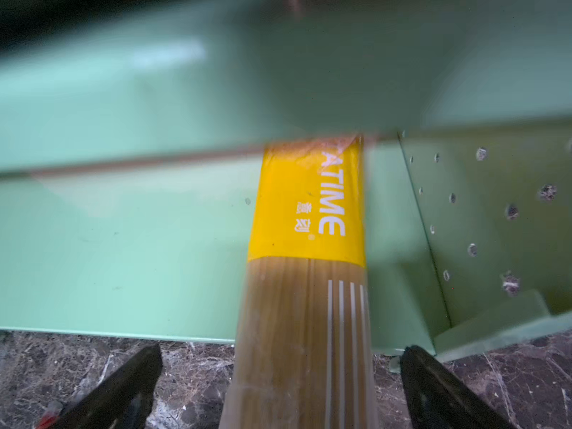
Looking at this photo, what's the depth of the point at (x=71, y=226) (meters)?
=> It's 0.23 meters away.
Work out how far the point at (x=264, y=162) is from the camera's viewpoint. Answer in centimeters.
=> It's 20 centimeters away.
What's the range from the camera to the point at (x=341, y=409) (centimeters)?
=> 10 centimeters.
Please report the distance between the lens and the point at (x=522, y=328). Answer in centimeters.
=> Estimated at 8 centimeters.
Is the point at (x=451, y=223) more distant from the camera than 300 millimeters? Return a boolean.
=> false
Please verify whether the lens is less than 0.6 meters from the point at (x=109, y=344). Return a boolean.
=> true
